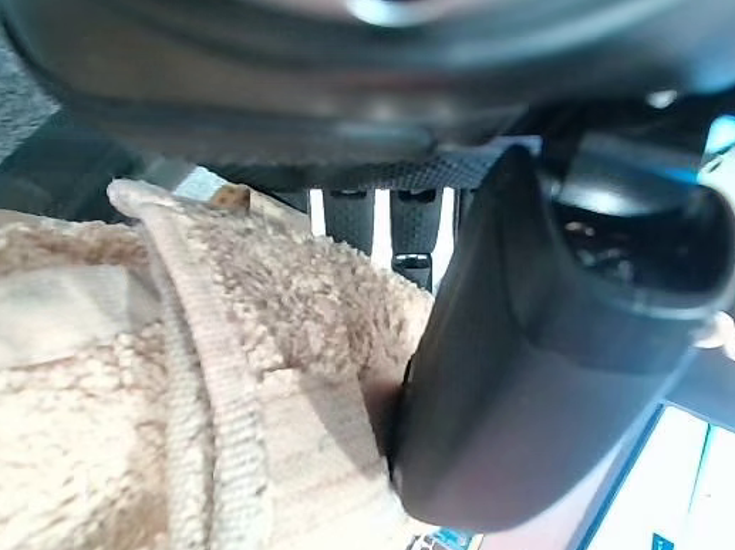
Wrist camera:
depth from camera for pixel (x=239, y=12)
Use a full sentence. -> The estimated depth of pixel (x=239, y=12) from the camera is 48 mm.
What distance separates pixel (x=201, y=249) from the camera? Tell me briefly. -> From the lens, pixel (x=201, y=249) is about 74 mm away.
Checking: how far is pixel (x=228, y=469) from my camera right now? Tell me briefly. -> Pixel (x=228, y=469) has a depth from the camera of 76 mm.
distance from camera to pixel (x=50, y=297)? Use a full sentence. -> The distance from the camera to pixel (x=50, y=297) comes out to 80 mm.
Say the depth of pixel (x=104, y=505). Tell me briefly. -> The camera is separated from pixel (x=104, y=505) by 75 mm.
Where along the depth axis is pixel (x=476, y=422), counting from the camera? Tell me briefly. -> Looking through the camera, pixel (x=476, y=422) is about 71 mm away.
